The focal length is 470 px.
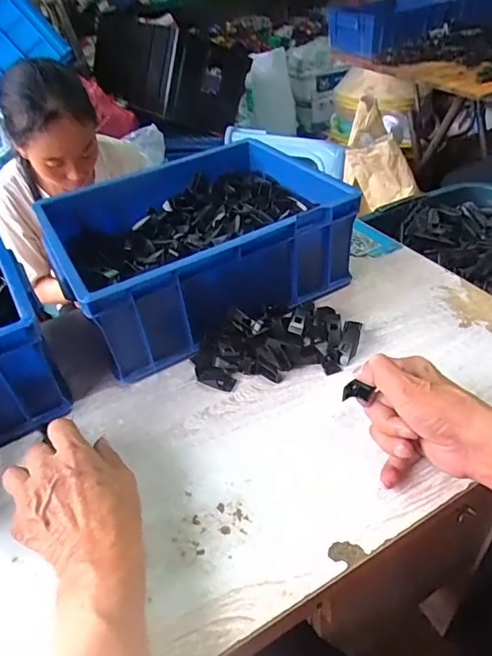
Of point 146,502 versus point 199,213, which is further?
point 199,213

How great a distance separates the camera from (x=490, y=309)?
553 mm

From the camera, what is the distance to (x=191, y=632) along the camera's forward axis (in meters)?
0.333

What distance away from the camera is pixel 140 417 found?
0.490 m

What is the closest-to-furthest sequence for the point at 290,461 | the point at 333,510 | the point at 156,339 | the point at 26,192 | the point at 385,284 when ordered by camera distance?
the point at 333,510
the point at 290,461
the point at 156,339
the point at 385,284
the point at 26,192

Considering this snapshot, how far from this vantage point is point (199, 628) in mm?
334

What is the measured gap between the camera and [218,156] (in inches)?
27.74

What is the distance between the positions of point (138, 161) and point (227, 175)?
576 millimetres

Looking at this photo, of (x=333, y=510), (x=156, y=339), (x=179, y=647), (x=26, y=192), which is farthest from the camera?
(x=26, y=192)

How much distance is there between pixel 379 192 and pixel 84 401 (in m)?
1.403

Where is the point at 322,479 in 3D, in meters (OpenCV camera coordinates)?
(0.068, 0.135, 0.417)

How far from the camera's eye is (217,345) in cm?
53.3

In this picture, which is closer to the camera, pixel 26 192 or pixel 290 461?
pixel 290 461

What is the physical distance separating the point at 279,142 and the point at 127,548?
2007 mm

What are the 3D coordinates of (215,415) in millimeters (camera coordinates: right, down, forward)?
(-31, 90, 482)

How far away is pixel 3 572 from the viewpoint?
1.241 ft

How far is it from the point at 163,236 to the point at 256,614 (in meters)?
0.473

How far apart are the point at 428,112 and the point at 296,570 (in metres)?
2.231

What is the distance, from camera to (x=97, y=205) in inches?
25.84

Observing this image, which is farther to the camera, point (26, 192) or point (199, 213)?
point (26, 192)

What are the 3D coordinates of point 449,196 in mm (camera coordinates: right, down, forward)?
(395, -255, 909)

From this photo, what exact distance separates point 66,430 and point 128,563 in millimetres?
123

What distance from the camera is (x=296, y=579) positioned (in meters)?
0.353
